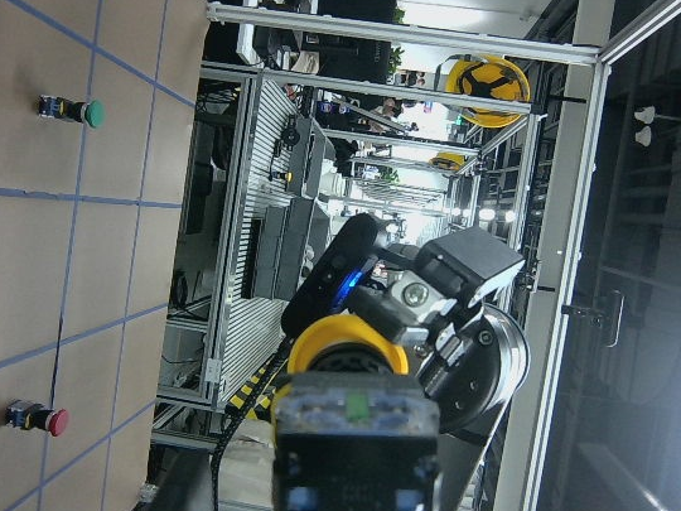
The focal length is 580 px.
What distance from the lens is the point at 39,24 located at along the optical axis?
2.559 ft

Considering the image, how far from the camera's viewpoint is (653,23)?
1.014m

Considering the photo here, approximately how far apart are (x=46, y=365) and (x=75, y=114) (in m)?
0.399

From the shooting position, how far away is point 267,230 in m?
2.246

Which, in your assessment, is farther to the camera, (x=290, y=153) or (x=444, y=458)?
(x=290, y=153)

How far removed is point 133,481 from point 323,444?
1.312m

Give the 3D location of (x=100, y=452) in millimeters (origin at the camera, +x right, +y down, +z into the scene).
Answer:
(-482, 395, 1177)

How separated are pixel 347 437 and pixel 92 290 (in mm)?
921

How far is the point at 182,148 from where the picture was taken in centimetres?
135.1

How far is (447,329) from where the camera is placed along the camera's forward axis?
0.313m

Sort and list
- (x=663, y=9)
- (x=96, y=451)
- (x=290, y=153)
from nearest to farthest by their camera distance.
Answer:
(x=663, y=9) → (x=96, y=451) → (x=290, y=153)

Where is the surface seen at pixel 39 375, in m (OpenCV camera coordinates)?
(-0.470, 0.187, 0.916)

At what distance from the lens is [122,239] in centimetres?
112.3

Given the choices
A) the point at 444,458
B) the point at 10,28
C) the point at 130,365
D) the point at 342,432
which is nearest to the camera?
the point at 342,432

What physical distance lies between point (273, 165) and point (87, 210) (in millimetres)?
1427

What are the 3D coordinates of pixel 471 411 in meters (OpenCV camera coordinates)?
(0.084, 0.101, 0.378)

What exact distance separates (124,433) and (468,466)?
1.046 metres

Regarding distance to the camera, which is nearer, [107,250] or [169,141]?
[107,250]

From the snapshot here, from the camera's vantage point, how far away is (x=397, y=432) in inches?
9.49

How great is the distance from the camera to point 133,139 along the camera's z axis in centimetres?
110.1

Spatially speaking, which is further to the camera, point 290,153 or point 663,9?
point 290,153

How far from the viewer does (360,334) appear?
293 millimetres

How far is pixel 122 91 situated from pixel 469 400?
89.1 centimetres
